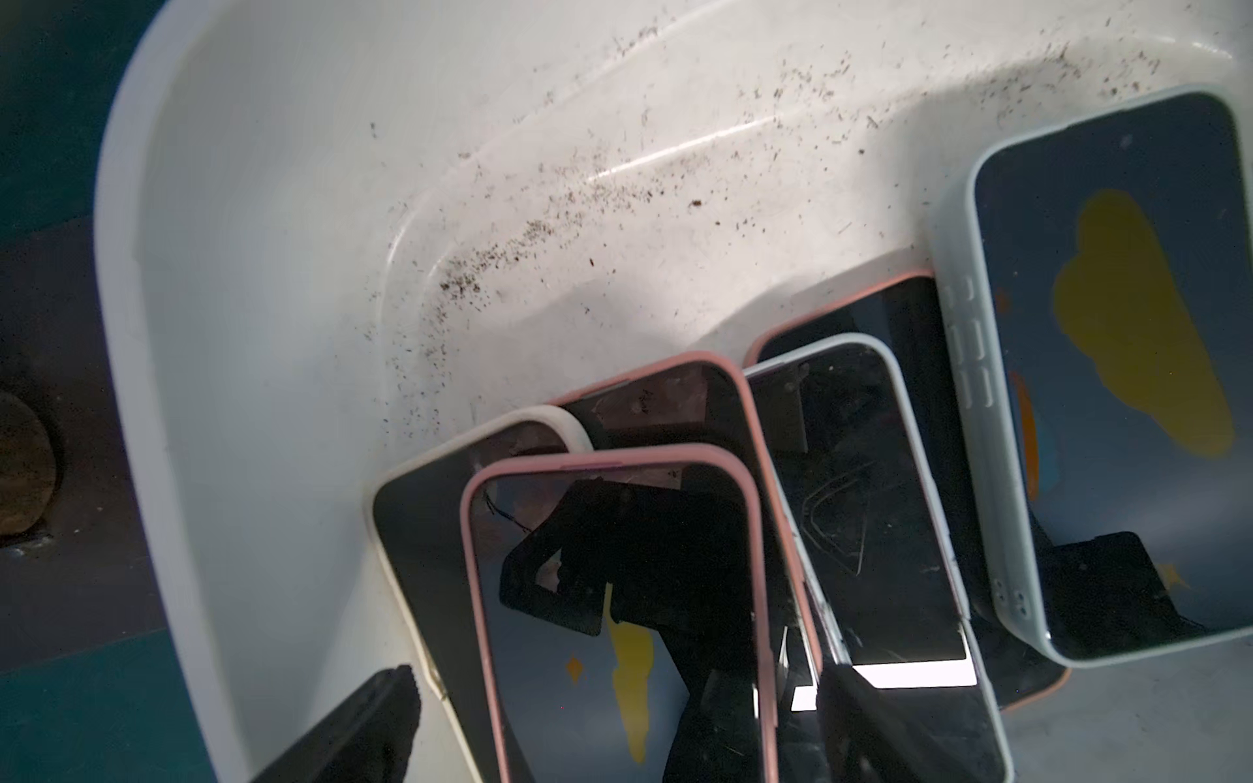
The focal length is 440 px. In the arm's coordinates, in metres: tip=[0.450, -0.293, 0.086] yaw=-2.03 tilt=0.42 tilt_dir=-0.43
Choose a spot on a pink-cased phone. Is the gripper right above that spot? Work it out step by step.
Pink-cased phone: pixel (646, 458)
Spot straight below the gripper: (619, 621)
Gap right in the image ~ 0.007 m
Gap up in the image ~ 0.040 m
Image right, in the arm's axes = (cos(yaw), sin(yaw)) = (cos(-2.03), sin(-2.03)) = (-0.443, -0.896)
Image up, in the arm's axes = (-sin(yaw), cos(yaw)) = (0.896, -0.443)
Move = gap right * image right + gap up * image up = 0.007 * (-0.443, -0.896) + 0.040 * (0.896, -0.443) = (0.033, -0.024) m
New position = tip + move = (0.450, -0.293) + (0.033, -0.024) = (0.483, -0.317) m
Distance to move = sqrt(0.033**2 + (-0.024)**2) = 0.041 m
Lined up (within 0.02 m)? 0.041 >= 0.02, so no
